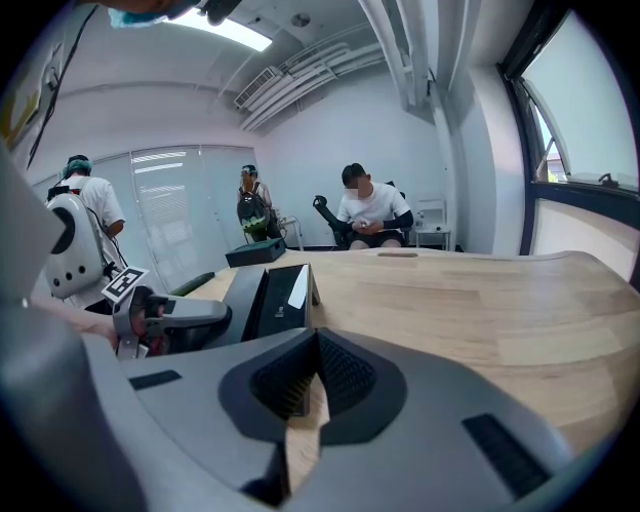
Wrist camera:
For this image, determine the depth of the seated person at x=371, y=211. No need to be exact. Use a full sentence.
The estimated depth of the seated person at x=371, y=211 from the camera is 1.2 m.
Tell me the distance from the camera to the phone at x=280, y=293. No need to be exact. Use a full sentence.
From the viewpoint of this photo, the phone at x=280, y=293 is 0.2 m away.
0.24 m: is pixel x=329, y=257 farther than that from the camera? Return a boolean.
True
